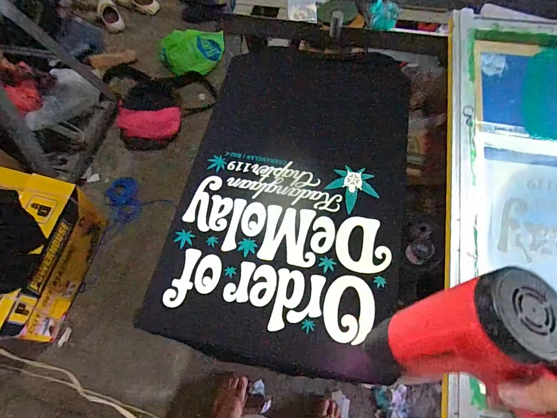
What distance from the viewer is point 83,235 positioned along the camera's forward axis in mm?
1459

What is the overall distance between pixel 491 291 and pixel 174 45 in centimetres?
215.7

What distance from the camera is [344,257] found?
0.584 meters

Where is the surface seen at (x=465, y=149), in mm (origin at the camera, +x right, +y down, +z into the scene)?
(326, -103, 596)

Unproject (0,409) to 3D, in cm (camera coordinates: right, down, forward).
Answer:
(-104.2, 75.2, 126.8)

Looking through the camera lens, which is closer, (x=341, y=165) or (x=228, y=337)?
(x=228, y=337)

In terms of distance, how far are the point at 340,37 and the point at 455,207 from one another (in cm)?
49.2

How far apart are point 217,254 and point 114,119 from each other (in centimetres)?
154.3

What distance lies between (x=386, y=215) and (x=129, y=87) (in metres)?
1.889

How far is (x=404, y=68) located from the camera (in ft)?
2.560

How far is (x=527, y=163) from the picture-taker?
615 mm

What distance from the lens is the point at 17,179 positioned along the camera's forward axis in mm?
1257

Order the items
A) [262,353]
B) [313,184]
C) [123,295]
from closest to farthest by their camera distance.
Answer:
[262,353] → [313,184] → [123,295]

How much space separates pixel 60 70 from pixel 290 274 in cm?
182.6

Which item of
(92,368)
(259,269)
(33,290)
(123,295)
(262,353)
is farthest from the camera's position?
(123,295)

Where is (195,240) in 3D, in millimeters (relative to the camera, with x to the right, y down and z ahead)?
(-149, 57, 609)

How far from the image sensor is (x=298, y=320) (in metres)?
0.541

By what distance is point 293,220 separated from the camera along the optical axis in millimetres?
617

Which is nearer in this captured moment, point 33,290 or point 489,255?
point 489,255

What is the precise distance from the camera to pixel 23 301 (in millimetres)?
1125

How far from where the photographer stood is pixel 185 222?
62.4 centimetres

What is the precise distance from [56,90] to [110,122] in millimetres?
292

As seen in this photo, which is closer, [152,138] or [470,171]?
[470,171]
